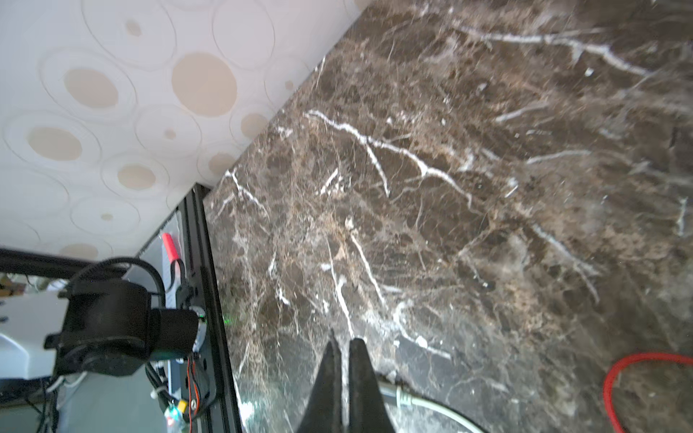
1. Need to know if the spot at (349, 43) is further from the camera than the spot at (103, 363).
Yes.
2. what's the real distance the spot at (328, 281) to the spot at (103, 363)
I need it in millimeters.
244
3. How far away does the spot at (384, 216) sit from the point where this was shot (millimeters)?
270
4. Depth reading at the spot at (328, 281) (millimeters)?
280
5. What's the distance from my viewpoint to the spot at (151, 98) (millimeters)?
419
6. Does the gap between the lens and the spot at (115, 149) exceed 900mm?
No.
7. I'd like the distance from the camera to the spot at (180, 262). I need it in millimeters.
419
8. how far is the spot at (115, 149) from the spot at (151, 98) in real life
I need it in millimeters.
115
